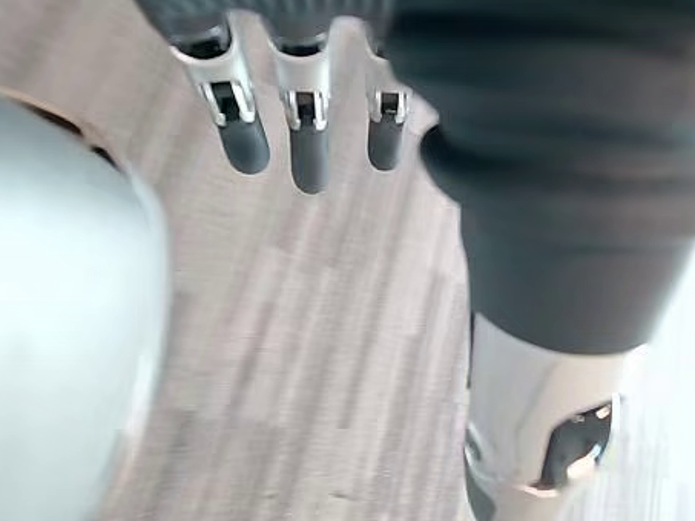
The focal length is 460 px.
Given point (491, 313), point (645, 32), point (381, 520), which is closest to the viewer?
point (645, 32)

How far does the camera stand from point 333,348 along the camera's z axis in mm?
706

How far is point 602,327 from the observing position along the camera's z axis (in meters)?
0.077

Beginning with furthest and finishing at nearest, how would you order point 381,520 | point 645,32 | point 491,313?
point 381,520 → point 491,313 → point 645,32

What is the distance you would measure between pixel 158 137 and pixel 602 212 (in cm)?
57.8

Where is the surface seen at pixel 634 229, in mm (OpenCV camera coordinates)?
(41, -5, 64)

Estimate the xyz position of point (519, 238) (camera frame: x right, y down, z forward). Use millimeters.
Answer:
(27, -4, 71)

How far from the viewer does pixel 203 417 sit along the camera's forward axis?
23.16 inches

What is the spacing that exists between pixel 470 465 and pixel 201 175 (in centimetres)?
54.4

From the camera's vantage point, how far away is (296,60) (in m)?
0.145

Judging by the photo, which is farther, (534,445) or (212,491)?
(212,491)

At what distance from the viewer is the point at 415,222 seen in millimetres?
811

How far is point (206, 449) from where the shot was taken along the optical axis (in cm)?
58.8

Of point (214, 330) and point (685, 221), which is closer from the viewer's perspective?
point (685, 221)

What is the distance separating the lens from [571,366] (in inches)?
3.33

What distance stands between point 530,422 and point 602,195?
5.7 centimetres

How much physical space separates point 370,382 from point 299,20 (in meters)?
0.709

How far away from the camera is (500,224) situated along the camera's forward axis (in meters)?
0.071

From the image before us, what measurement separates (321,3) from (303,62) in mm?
81

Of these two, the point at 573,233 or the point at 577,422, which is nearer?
the point at 573,233

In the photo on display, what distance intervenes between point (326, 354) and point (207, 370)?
17.6 cm

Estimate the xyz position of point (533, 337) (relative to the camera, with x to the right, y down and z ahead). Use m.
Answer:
(0.034, 0.014, 0.082)

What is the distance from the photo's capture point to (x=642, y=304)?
7.3 cm
